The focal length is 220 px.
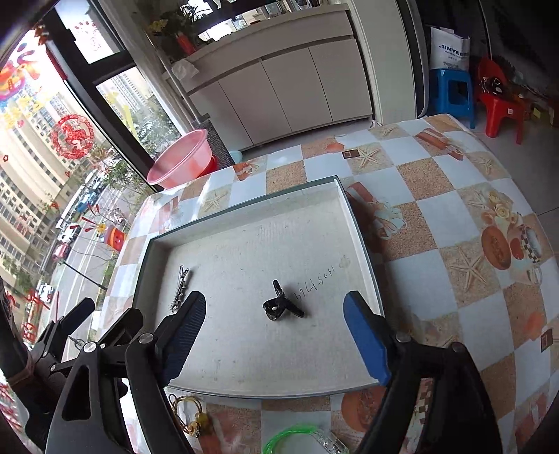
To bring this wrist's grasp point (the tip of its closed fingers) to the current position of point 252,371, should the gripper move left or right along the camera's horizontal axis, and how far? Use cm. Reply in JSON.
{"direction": "left", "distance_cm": 2.1}

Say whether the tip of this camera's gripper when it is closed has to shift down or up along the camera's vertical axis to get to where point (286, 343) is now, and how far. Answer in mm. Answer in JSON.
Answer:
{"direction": "down", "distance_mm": 59}

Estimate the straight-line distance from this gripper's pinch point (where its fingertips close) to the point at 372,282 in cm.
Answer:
8.2

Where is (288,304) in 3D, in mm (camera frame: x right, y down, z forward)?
(13, 58, 185)

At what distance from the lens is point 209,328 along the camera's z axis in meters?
0.215

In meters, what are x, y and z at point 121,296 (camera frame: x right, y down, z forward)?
(-0.271, 0.103, 0.301)

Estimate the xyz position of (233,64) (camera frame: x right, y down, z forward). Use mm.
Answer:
(-235, -1005, 926)

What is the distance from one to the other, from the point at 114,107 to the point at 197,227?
3.640 feet

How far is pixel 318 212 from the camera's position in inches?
9.84

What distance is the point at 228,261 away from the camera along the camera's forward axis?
258 mm

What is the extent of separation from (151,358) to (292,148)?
0.365 m

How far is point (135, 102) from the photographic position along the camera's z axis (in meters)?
0.935

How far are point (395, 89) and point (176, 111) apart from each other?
1.370 metres

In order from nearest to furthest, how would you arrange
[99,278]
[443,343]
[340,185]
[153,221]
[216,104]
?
[443,343] → [340,185] → [153,221] → [99,278] → [216,104]

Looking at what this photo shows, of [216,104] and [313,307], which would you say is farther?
[216,104]

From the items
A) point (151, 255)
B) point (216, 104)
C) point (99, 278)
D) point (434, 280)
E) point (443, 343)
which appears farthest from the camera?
point (216, 104)

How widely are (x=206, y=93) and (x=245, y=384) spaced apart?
4.703 feet

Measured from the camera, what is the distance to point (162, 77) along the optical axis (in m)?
0.927

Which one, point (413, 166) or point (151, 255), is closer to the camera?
point (413, 166)

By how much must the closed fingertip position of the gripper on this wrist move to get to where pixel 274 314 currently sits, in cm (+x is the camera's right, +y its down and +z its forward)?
(0.0, 3.2, 5.6)

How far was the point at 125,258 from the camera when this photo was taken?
35.3cm

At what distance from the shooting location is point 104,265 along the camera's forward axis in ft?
2.411

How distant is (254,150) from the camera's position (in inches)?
58.17

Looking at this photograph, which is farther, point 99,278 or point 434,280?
point 99,278

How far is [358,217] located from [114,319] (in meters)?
0.409

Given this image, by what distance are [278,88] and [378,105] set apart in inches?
24.31

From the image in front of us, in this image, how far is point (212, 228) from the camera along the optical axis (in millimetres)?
286
